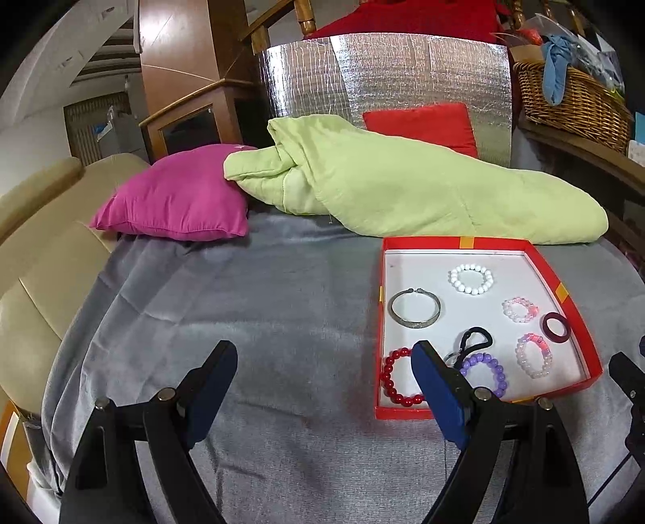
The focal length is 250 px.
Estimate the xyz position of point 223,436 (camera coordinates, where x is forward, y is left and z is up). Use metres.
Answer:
(0.194, 0.098, -0.158)

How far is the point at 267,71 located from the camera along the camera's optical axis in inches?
28.64

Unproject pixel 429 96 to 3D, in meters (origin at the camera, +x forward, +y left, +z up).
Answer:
(0.693, -0.413, 0.689)

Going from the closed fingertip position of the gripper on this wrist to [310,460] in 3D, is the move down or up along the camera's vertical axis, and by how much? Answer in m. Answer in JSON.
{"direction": "down", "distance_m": 0.123}

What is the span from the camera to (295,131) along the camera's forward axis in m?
0.42

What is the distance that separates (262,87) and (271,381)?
1055 millimetres

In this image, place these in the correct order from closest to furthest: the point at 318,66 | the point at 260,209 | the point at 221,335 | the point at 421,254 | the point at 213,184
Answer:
the point at 221,335, the point at 421,254, the point at 213,184, the point at 260,209, the point at 318,66

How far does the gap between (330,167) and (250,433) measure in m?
0.40

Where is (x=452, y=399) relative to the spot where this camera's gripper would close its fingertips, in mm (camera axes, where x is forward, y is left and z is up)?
(-62, -45, -7)

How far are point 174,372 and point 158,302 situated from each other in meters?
0.20

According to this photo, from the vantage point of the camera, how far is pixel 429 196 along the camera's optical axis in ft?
1.24

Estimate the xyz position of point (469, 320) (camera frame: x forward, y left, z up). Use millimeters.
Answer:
(251, -174, -52)

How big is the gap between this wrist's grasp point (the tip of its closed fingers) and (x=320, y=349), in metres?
0.14

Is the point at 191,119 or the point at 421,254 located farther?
the point at 191,119

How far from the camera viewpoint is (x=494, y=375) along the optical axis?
0.624 feet

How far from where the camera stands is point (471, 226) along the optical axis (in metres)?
0.38

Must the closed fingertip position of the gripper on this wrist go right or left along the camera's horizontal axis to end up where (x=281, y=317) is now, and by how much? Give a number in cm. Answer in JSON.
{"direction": "left", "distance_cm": 5.2}

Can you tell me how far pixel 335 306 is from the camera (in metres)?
0.32

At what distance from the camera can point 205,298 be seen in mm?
378

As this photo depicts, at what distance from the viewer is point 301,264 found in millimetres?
412

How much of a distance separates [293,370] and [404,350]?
0.12 m

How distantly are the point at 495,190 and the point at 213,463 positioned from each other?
56.9 centimetres

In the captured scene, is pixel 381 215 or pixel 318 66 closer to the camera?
pixel 381 215

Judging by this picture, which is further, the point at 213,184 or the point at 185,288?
the point at 213,184

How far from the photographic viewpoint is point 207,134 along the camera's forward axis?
740mm

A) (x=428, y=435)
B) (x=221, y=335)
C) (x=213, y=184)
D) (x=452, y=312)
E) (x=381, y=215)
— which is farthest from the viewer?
(x=213, y=184)

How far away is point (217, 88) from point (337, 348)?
0.88 meters
